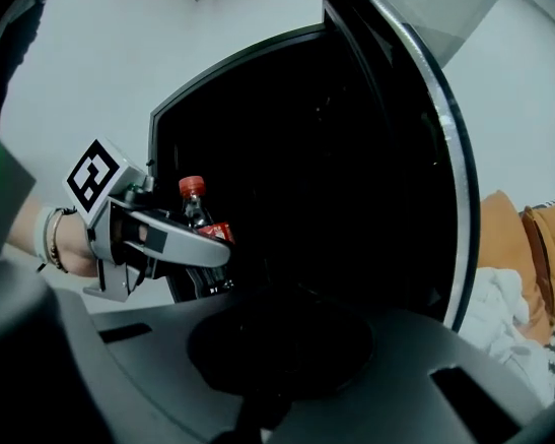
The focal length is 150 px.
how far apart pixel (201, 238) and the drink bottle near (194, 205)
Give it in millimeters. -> 64 millimeters
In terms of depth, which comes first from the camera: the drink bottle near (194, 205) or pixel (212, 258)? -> pixel (212, 258)
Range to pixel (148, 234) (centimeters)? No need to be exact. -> 11 centimeters
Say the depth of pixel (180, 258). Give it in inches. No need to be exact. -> 5 inches
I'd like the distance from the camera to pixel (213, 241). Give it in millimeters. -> 122 millimeters
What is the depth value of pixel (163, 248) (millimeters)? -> 112 millimeters
